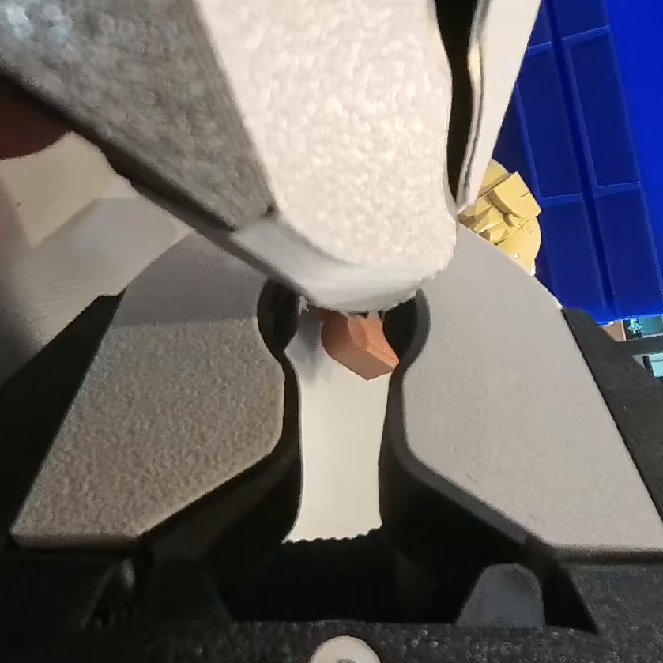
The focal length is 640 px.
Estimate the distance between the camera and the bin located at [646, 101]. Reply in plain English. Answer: Along the camera's viewing axis, the bin located at [646, 101] is 28.5 cm out.
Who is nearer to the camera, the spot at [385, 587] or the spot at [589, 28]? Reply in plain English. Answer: Of the spot at [589, 28] and the spot at [385, 587], the one nearer the lens is the spot at [385, 587].
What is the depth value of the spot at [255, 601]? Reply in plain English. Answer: From the viewpoint of this photo, the spot at [255, 601] is 8.6 cm away.
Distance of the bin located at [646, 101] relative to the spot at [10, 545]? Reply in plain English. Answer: Taking depth into account, the spot at [10, 545] and the bin located at [646, 101] are 31.2 cm apart.
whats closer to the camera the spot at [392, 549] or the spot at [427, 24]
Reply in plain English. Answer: Of the spot at [427, 24] and the spot at [392, 549], the one nearer the lens is the spot at [427, 24].
